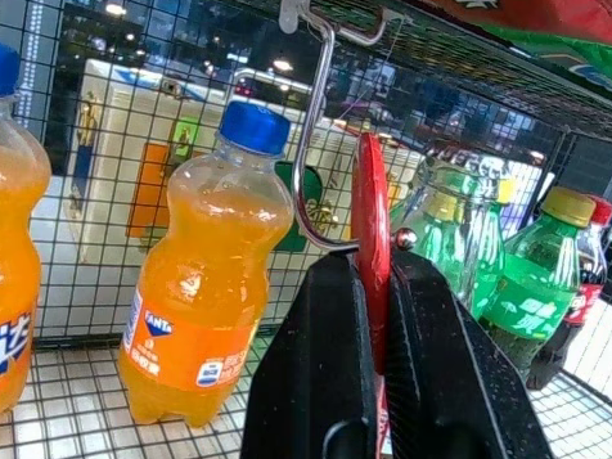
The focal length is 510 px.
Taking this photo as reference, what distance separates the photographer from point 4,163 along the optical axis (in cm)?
18.8

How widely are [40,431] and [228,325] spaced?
102 millimetres

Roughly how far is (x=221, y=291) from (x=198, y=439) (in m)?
0.087

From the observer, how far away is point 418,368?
64mm

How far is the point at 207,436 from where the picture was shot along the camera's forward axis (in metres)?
0.268

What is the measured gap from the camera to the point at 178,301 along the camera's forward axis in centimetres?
23.4

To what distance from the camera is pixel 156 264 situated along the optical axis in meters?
0.242

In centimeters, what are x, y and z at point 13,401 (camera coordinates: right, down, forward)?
(-12.8, 7.5, 22.5)

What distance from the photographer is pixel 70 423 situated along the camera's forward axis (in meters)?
0.249

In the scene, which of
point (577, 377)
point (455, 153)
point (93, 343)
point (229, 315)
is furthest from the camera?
point (577, 377)

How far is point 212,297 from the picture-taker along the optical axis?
0.234 metres

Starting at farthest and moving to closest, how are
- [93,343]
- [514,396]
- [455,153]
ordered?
[93,343] > [455,153] > [514,396]

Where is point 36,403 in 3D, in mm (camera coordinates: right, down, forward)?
(-133, 86, 255)

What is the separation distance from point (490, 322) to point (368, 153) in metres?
0.277

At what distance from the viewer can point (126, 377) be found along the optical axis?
0.875 feet

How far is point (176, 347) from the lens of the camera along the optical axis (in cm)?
24.0

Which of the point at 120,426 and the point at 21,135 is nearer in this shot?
the point at 21,135

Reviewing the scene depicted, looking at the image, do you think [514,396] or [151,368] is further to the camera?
[151,368]

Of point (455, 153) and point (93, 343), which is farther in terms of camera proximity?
point (93, 343)

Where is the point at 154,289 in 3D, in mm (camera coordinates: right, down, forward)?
(-70, 28, 239)

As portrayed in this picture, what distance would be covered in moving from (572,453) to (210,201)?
12.51 inches

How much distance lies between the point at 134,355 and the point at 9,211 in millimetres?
98

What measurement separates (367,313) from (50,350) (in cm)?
26.8
